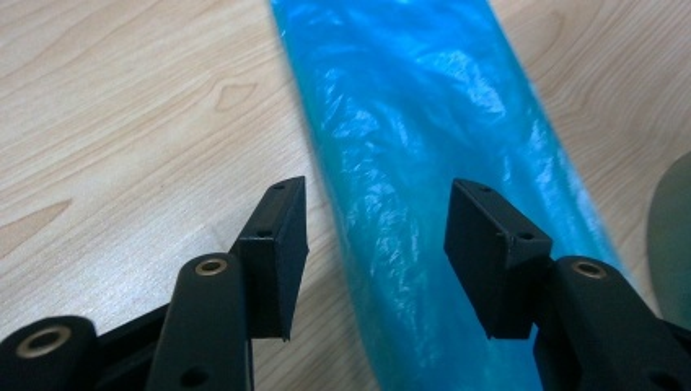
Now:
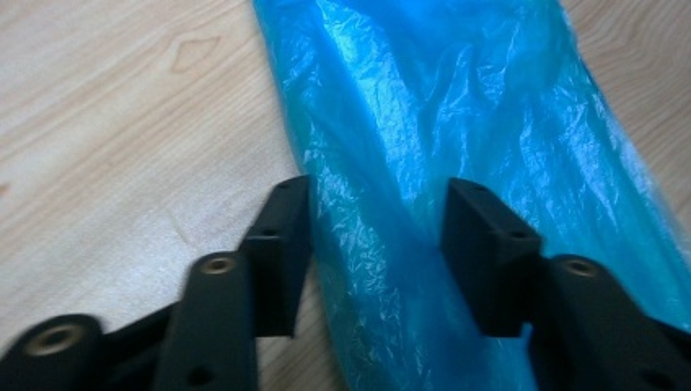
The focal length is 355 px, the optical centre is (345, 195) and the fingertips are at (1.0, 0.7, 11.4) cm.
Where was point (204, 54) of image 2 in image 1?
[243, 97]
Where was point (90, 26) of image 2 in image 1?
[145, 68]
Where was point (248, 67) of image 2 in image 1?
[281, 110]
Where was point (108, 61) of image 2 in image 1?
[160, 98]
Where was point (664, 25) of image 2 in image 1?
[608, 95]
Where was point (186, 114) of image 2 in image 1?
[228, 147]
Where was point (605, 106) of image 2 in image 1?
[565, 157]
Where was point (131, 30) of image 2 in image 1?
[180, 73]
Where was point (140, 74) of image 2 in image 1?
[189, 110]
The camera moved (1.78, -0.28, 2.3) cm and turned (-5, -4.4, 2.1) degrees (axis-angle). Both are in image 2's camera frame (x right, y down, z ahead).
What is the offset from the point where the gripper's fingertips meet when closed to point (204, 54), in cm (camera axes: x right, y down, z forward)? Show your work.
Match in image 1: (243, 97)
Lens distortion: small
Without the rotation = (243, 97) rotated by (5, 4.4, -2.1) degrees = (265, 68)
Disparity in x = 265 - 204 = 61 px
Pixels from centre = 265 - 345 = -80 px
Depth = (focal length * move right - pixels from centre * move ahead) / disparity = (355 * 1.78 - (-80) * 2.3) / 61 = (631.9 - (-184)) / 61 = 815.9 / 61 = 13.4 cm
Right of the camera = (x - centre x) * depth / focal length = (204 - 345) * 13.4 / 355 = -5.3 cm
Down from the camera = (y - centre y) * depth / focal length = (54 - 195) * 13.4 / 355 = -5.3 cm
From the fingertips = (right, down, depth) - fingertips = (-5.3, -5.3, 13.4) - (1.0, 0.7, 11.4) = (-6.3, -6.0, 2.0) cm
Between the fingers? no
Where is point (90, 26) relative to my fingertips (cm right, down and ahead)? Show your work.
Match in image 1: (145, 68)
Lens distortion: small
Without the rotation = (145, 68) rotated by (5, 4.4, -2.1) degrees = (168, 45)
Disparity in x = 168 - 90 = 78 px
Pixels from centre = 168 - 345 = -177 px
Depth = (focal length * move right - pixels from centre * move ahead) / disparity = (355 * 1.78 - (-177) * 2.3) / 78 = (631.9 - (-407.1)) / 78 = 1039 / 78 = 13.3 cm
Right of the camera ≈ -9.7 cm
Down from the camera ≈ -6.4 cm
From the fingertips = (right, down, depth) - fingertips = (-9.7, -6.4, 13.3) - (1.0, 0.7, 11.4) = (-10.7, -7.1, 1.9) cm
Between the fingers? no
